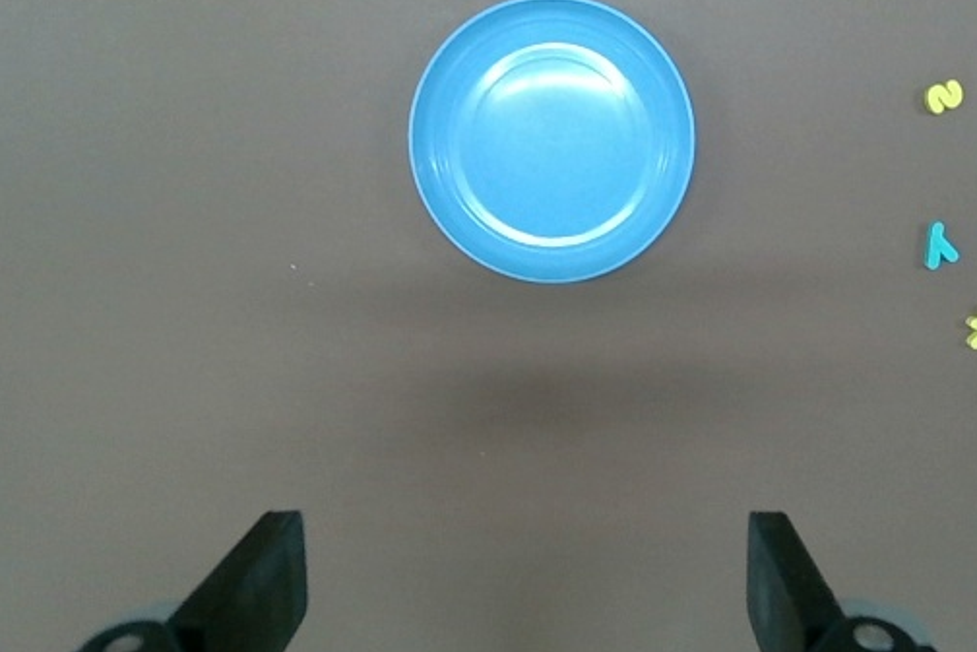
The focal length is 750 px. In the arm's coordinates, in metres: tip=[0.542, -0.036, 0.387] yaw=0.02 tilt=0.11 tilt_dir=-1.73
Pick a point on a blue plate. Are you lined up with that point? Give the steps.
Blue plate: pixel (551, 113)
Going straight down, the gripper lands at: (571, 224)
Gap right in the image ≈ -0.012 m
Gap up in the image ≈ 0.079 m
Image right, in the arm's axes = (cos(yaw), sin(yaw)) = (cos(0.02), sin(0.02)) = (1.000, 0.020)
Image up, in the arm's axes = (-sin(yaw), cos(yaw)) = (-0.020, 1.000)
Move = gap right × image right + gap up × image up = -0.012 × (1.000, 0.020) + 0.079 × (-0.020, 1.000) = (-0.014, 0.079) m
Target = tip + move = (0.542, -0.036) + (-0.014, 0.079) = (0.528, 0.043) m
Length of the move = √((-0.014)² + 0.079²) = 0.080 m
Lined up (within 0.02 m)? 0.080 ≥ 0.02, so no
